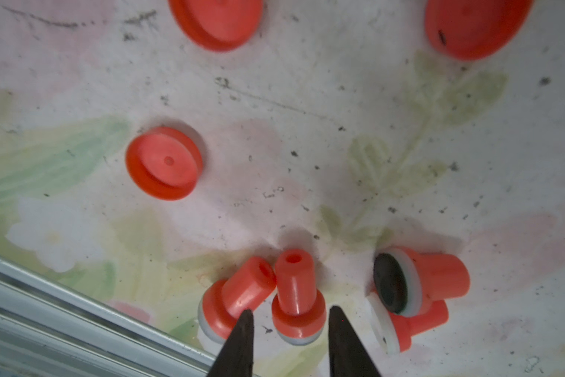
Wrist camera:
How far is the red stamp from the end of the gripper fingers? Report lengths in cm. Reply in plain English.
Distance is 1.4 cm.
